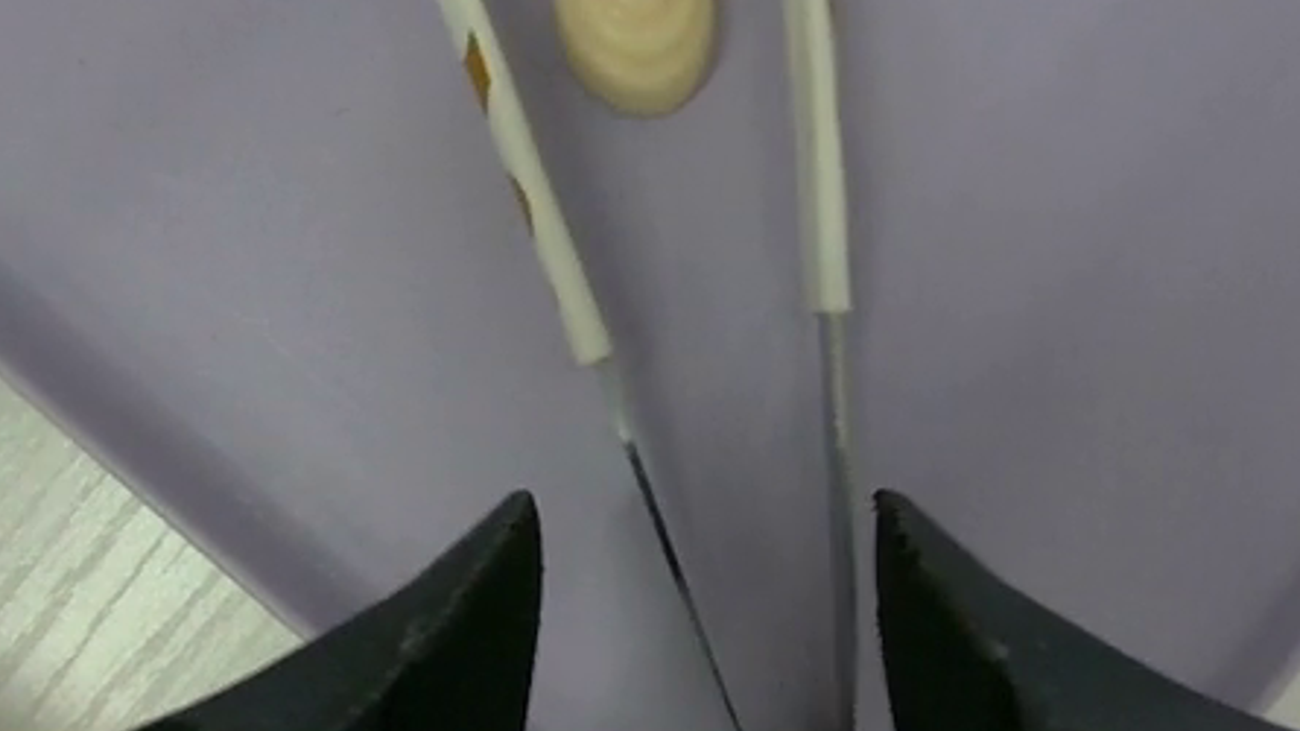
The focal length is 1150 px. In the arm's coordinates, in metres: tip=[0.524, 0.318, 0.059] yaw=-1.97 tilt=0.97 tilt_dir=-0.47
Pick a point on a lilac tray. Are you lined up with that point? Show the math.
Lilac tray: pixel (1245, 147)
Spot straight below the gripper: (682, 507)
Gap right in the image ≈ 0.098 m
Gap up in the image ≈ 0.060 m
Image right, in the arm's axes = (cos(yaw), sin(yaw)) = (cos(-1.97), sin(-1.97)) = (-0.389, -0.921)
Image up, in the arm's axes = (-sin(yaw), cos(yaw)) = (0.921, -0.389)
Move = gap right × image right + gap up × image up = 0.098 × (-0.389, -0.921) + 0.060 × (0.921, -0.389) = (0.017, -0.114) m
New position = tip + move = (0.524, 0.318) + (0.017, -0.114) = (0.541, 0.204) m
Length of the move = √(0.017² + (-0.114)²) = 0.115 m
Lined up (within 0.02 m)? 0.115 ≥ 0.02, so no
